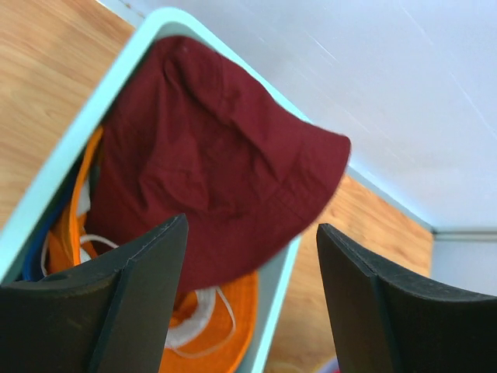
[INFO] closer_to_gripper the maroon hat at (200, 144) vs the orange hat at (189, 359): The maroon hat.
